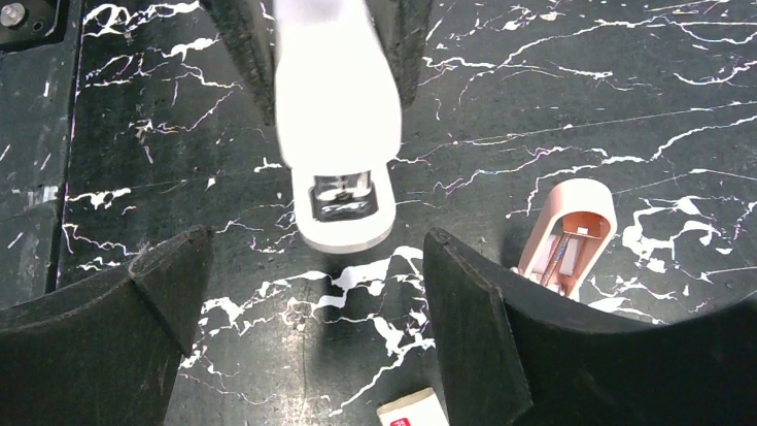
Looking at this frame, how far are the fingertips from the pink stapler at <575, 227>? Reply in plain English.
The straight-line distance between the gripper tips and the pink stapler at <575, 227> is 9.4 centimetres.
